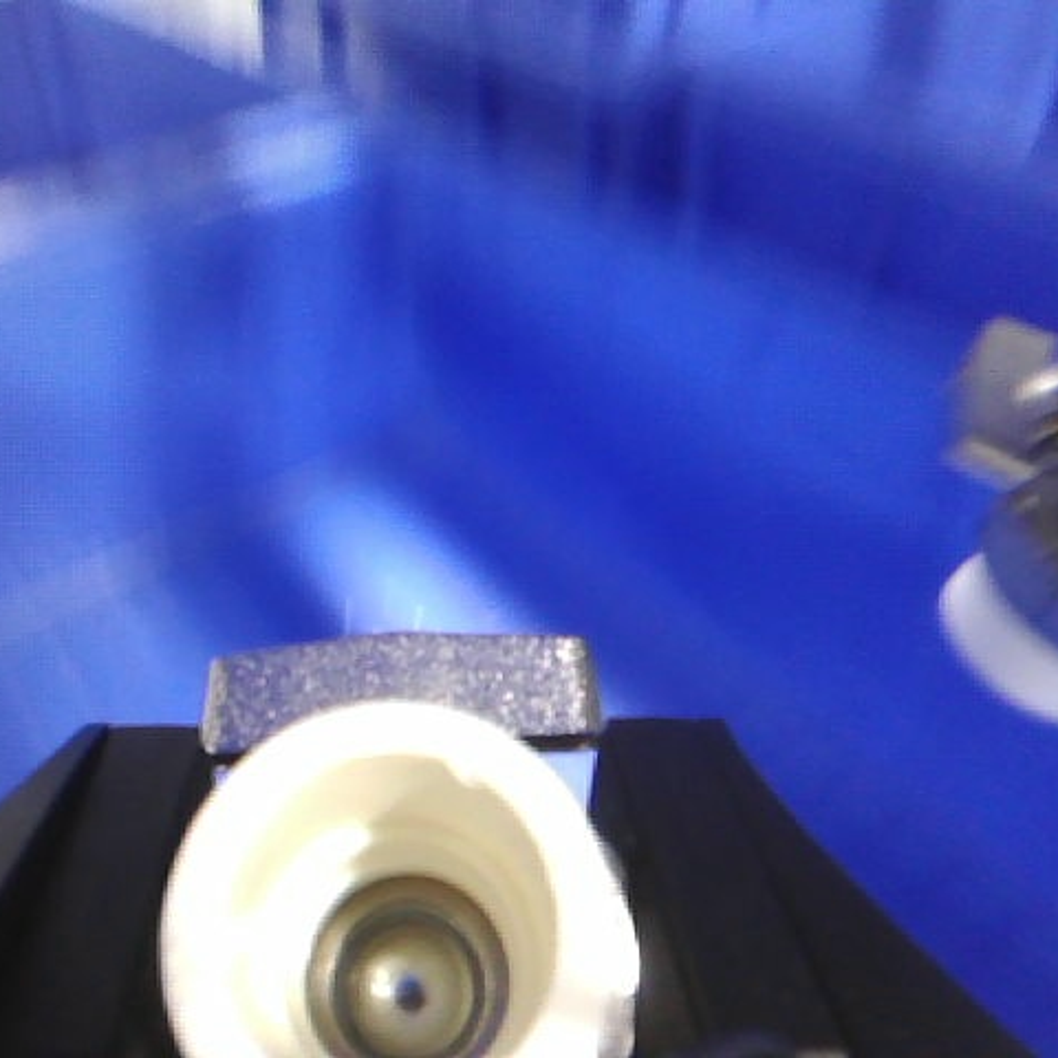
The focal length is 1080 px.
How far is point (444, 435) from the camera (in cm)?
52.7
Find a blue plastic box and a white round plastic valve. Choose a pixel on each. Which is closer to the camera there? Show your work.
Blue plastic box: at (144, 441), depth ≈ 45.8 cm
White round plastic valve: at (395, 836), depth ≈ 10.1 cm
Depths: 10.1 < 45.8
Closer to the camera: white round plastic valve
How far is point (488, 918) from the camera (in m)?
0.099
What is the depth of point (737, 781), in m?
0.097
